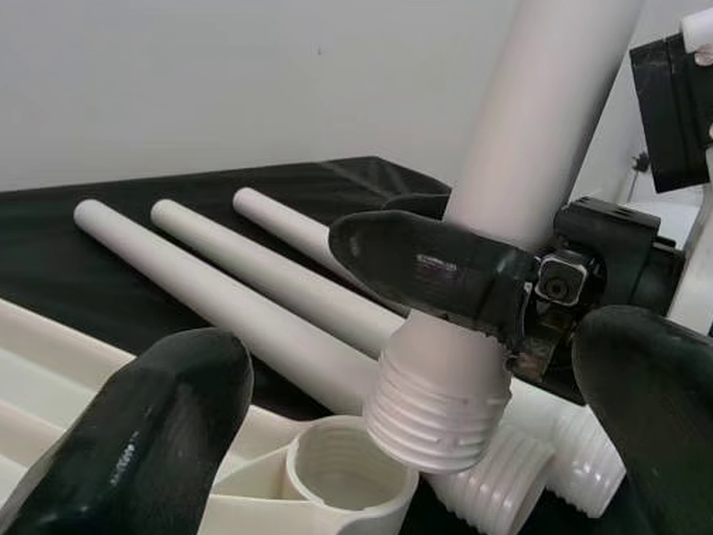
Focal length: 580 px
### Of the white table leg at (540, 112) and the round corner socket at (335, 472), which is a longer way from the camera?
the round corner socket

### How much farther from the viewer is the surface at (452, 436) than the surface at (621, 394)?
10.0 centimeters

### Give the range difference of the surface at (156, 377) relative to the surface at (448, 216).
-10.2 centimeters

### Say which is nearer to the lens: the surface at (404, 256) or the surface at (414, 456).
the surface at (404, 256)

